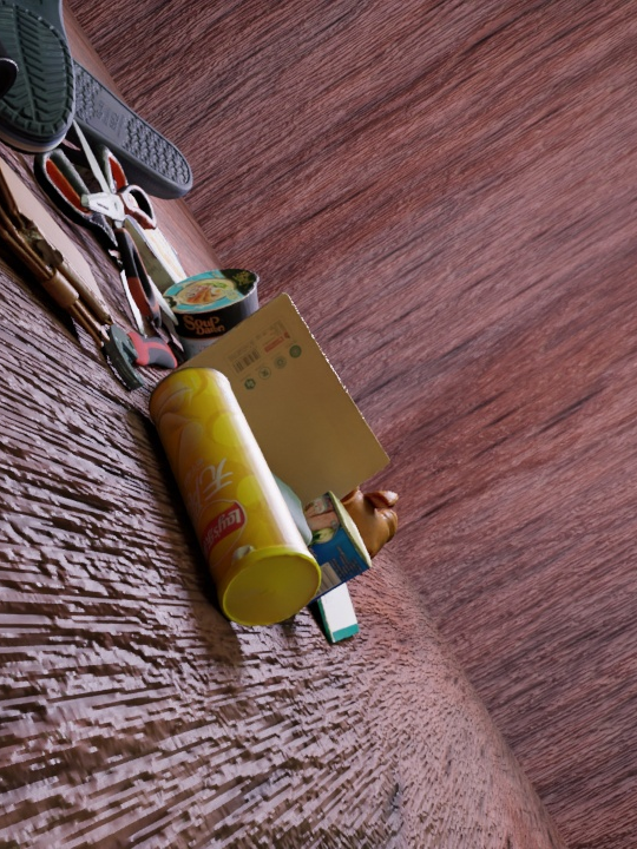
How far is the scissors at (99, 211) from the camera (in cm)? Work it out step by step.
Opposite edges: (48, 151), (173, 338)
Physical size across the view ~ 22.4 cm
Apparent size = sqrt((173 - 48)**2 + (338 - 151)**2) = 225 px
Focal length ~ 1080 px
Depth = focal length * physical size / apparent size = 1080 * 22.4 / 225 = 107.5 cm
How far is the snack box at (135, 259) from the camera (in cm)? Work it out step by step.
Opposite edges: (64, 153), (183, 349)
Physical size across the view ~ 26.8 cm
Apparent size = sqrt((183 - 64)**2 + (349 - 153)**2) = 229 px
Depth = focal length * physical size / apparent size = 1080 * 26.8 / 229 = 126.4 cm
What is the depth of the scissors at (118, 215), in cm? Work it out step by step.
Opposite edges: (73, 126), (161, 302)
Physical size across the view ~ 18.7 cm
Apparent size = sqrt((161 - 73)**2 + (302 - 126)**2) = 197 px
Depth = focal length * physical size / apparent size = 1080 * 18.7 / 197 = 102.5 cm
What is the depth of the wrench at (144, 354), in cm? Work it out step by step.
Opposite edges: (108, 327), (143, 385)
Physical size across the view ~ 6.0 cm
Apparent size = sqrt((143 - 108)**2 + (385 - 327)**2) = 68 px
Depth = focal length * physical size / apparent size = 1080 * 6.0 / 68 = 95.3 cm
